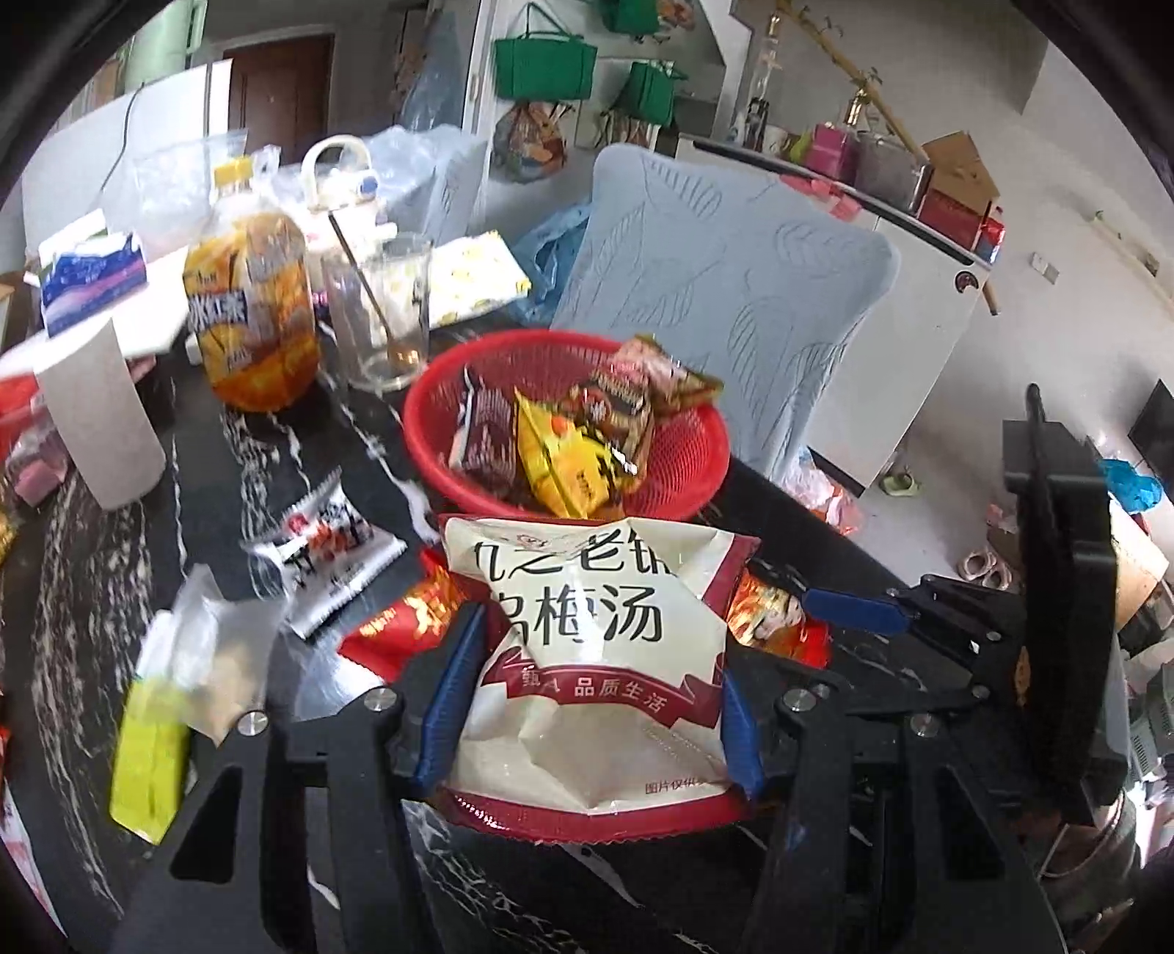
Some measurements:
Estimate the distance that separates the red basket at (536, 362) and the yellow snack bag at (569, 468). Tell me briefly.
approx 12.2 centimeters

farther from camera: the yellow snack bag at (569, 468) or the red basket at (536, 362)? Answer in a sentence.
My answer is the red basket.

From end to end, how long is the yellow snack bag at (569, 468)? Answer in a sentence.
I'd say 5.7 centimeters.

